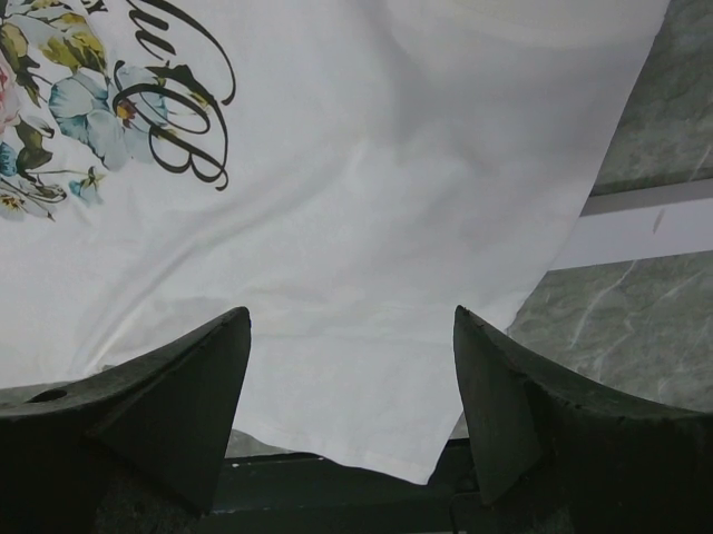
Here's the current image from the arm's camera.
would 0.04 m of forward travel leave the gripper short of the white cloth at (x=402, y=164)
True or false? True
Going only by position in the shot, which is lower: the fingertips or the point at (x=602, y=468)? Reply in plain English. In the shot, the point at (x=602, y=468) appears lower than the fingertips.
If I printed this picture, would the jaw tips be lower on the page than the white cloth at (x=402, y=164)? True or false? True.
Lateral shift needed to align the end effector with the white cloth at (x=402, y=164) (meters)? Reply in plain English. Approximately 0.023 m right.
